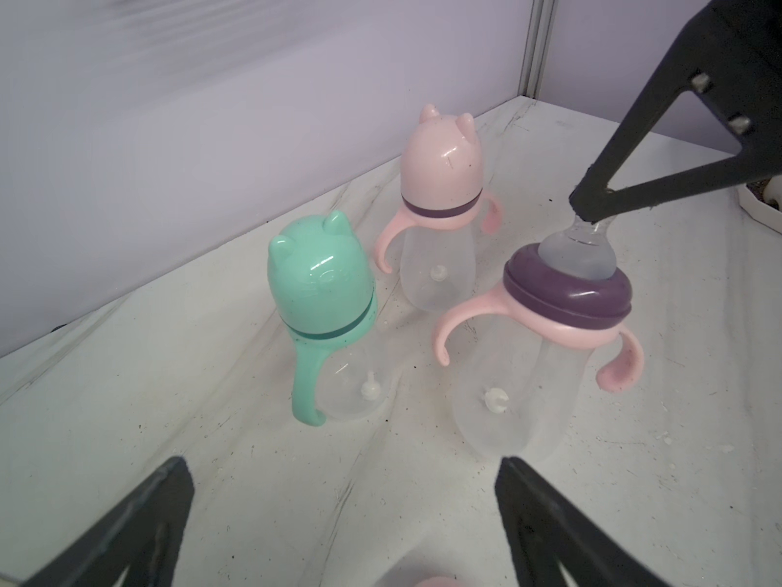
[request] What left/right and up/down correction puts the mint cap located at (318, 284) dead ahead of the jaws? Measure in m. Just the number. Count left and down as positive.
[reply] 0.017, -0.005
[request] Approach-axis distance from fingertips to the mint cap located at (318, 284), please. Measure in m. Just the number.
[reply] 0.108
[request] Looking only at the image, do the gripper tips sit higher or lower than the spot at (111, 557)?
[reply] higher
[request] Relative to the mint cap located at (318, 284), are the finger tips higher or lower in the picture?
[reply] lower
